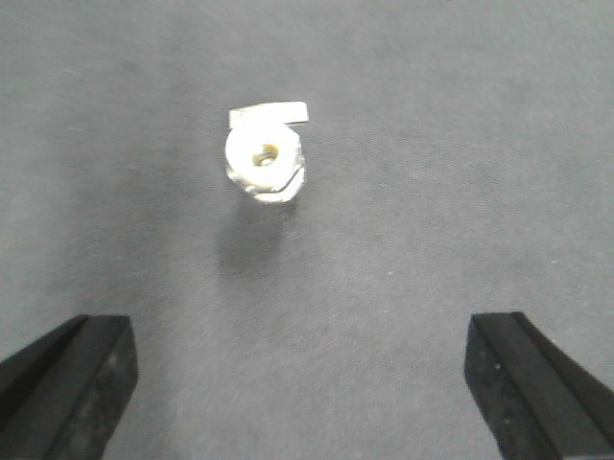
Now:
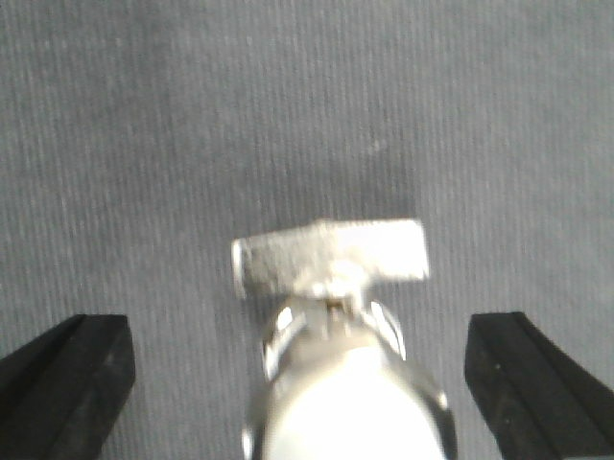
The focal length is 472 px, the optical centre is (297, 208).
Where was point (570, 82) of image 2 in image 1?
[400, 64]
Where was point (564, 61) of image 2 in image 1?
[397, 55]
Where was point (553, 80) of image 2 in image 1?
[392, 62]
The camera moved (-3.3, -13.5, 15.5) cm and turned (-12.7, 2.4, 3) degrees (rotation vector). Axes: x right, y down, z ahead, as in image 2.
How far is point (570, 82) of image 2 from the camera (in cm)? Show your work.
Match in image 1: (400, 64)
Lens distortion: small
Corrected for the turn = (400, 64) rotated by (12.7, -2.4, -3) degrees = (377, -64)
Disparity in x = 377 - 570 = -193 px
Pixels from centre = 377 - 297 = 80 px
Depth = (focal length * move right - pixels from centre * move ahead) / disparity = (472 * (-3.3) - 80 * 15.5) / (-193) = (-1557.6 - 1240) / (-193) = -2797.6 / (-193) = 14.5 cm
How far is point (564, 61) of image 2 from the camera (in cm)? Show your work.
Match in image 1: (397, 55)
Lens distortion: small
Corrected for the turn = (397, 55) rotated by (12.7, -2.4, -3) degrees = (374, -75)
Disparity in x = 374 - 564 = -190 px
Pixels from centre = 374 - 297 = 77 px
Depth = (focal length * move right - pixels from centre * move ahead) / disparity = (472 * (-3.3) - 77 * 15.5) / (-190) = (-1557.6 - 1193.5) / (-190) = -2751.1 / (-190) = 14.5 cm
